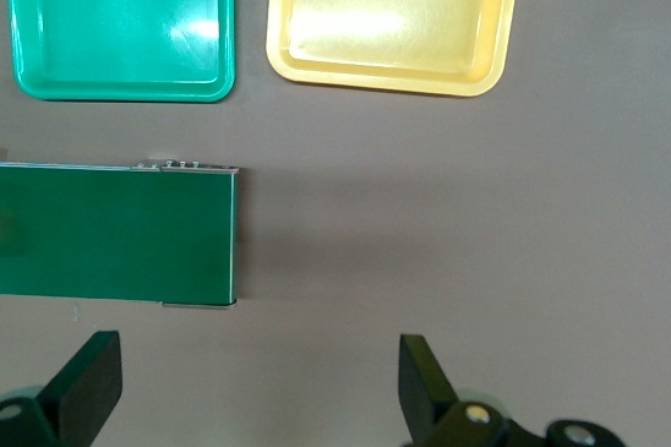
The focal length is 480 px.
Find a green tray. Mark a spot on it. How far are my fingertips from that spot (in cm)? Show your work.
Where the fingertips would meet: at (264, 345), depth: about 16.4 cm
Green tray: at (127, 233), depth: about 51.8 cm
Ahead = object depth - fingertip depth = 51.8 - 16.4 = 35.4 cm
Right of the fingertips: about -17.3 cm
Down from the fingertips: about 0.6 cm
Straight-line distance = sqrt(ahead^2 + right^2 + down^2) = sqrt(35.4^2 + (-17.3)^2 + 0.6^2) = 39.4 cm
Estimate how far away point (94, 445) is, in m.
0.643
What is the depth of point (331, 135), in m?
0.563
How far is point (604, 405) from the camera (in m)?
0.615
